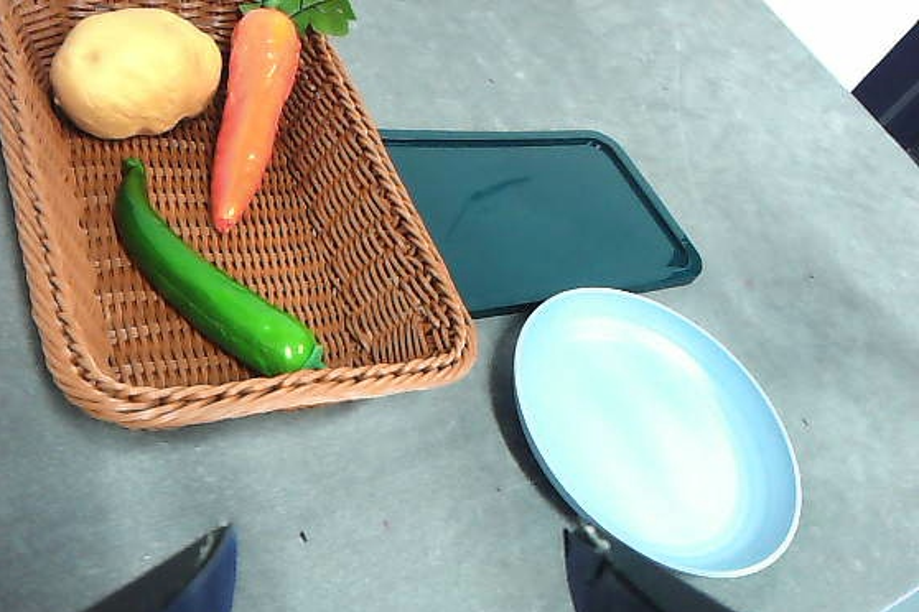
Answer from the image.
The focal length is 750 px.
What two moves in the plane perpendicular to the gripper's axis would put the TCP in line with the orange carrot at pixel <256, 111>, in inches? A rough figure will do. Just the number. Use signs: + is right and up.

(-3, 3)

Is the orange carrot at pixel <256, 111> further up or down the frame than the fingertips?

up

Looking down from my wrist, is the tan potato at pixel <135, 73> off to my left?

yes

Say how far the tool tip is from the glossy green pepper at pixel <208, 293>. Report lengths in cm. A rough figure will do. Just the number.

25

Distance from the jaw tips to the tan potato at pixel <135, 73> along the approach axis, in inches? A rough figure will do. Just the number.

12

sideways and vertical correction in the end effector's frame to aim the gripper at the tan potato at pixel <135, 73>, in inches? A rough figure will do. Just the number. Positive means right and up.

(-5, 4)

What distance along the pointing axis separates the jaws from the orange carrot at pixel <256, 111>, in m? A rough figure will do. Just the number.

0.33

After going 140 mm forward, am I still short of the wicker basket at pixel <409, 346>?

yes

